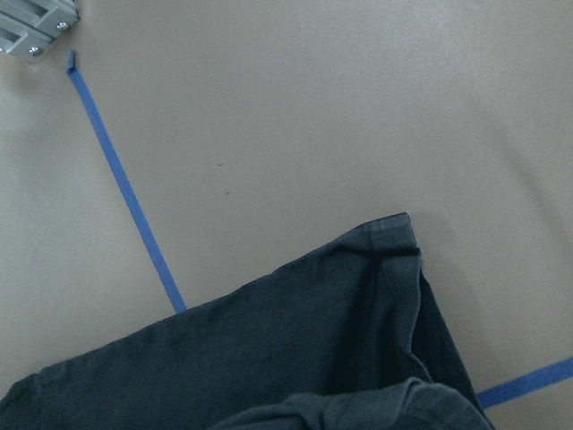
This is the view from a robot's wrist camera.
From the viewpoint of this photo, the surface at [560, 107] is 23.2 cm away.
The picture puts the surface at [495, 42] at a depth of 24.2 cm.
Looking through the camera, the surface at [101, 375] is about 30.8 cm away.
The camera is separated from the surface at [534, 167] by 23.5 cm.
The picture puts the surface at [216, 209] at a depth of 29.5 cm.
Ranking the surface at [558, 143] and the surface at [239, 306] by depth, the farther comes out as the surface at [239, 306].
